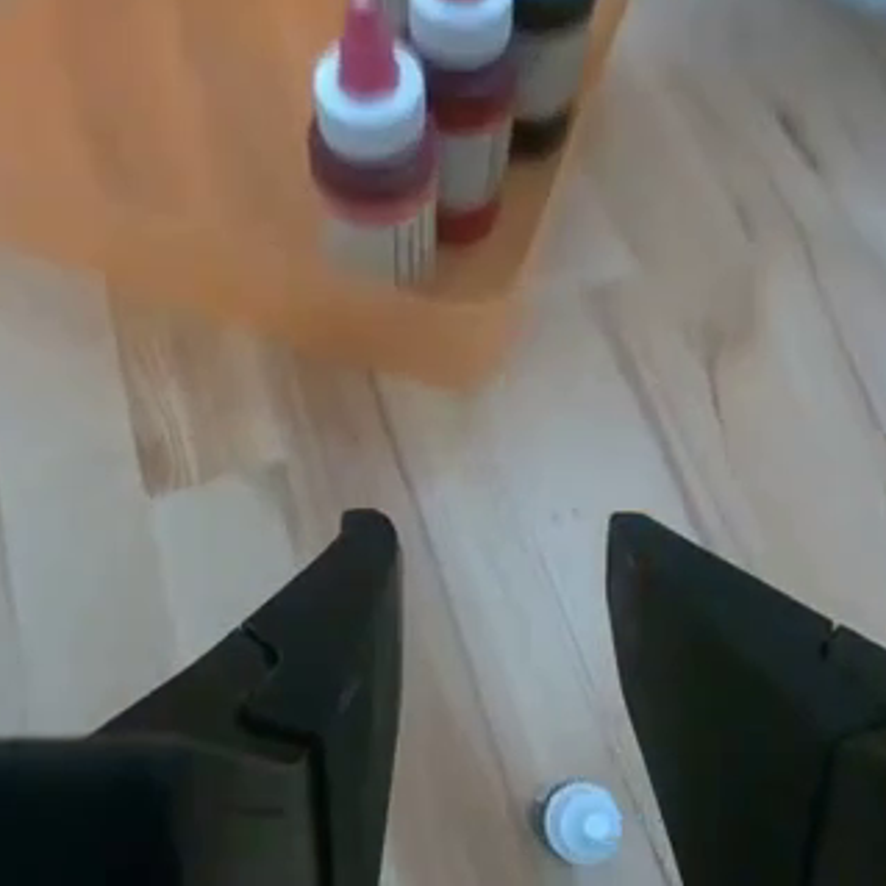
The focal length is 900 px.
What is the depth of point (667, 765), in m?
0.087
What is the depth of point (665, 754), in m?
0.087
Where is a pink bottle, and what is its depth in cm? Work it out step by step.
Location: (370, 137)
Endpoints: (309, 134), (434, 134)
Apparent size = 434 − 309 = 125 px
True size ≈ 3.2 cm
Distance = focal length × true size ÷ apparent size = 900 × 3.2 ÷ 125 = 23.0 cm
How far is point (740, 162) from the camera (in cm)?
32.7
